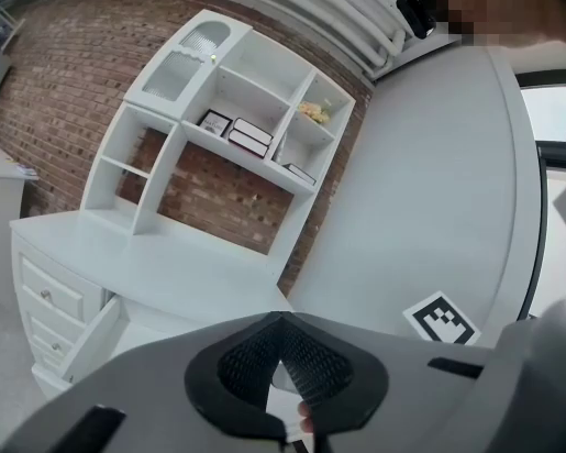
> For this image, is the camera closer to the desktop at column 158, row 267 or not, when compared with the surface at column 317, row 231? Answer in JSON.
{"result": true}
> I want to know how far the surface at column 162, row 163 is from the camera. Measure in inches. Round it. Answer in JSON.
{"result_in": 23}
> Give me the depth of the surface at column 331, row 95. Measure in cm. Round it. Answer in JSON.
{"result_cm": 83}
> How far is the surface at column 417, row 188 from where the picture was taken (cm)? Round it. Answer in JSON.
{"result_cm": 68}
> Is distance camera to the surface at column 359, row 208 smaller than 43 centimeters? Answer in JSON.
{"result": false}
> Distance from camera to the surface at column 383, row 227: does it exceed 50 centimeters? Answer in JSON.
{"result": true}
